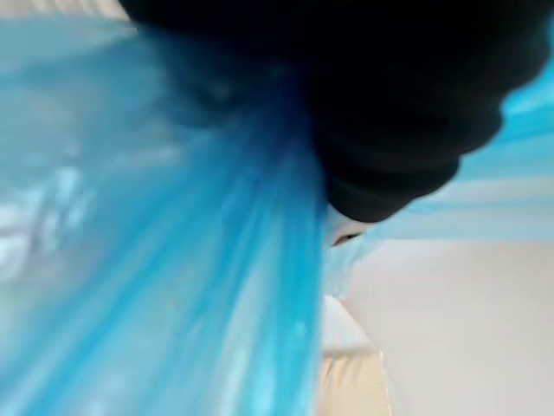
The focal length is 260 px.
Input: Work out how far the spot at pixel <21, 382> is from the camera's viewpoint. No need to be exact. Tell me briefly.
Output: About 0.08 metres.
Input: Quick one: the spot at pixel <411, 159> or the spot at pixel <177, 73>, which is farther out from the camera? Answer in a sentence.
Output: The spot at pixel <177, 73> lies farther out.
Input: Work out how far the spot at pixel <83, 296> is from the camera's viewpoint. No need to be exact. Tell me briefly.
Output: About 0.10 metres.
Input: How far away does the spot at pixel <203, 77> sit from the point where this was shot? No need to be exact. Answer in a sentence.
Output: It's roughly 0.09 metres from the lens.
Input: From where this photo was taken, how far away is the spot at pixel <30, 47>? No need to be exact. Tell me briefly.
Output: Somewhere near 0.13 metres.
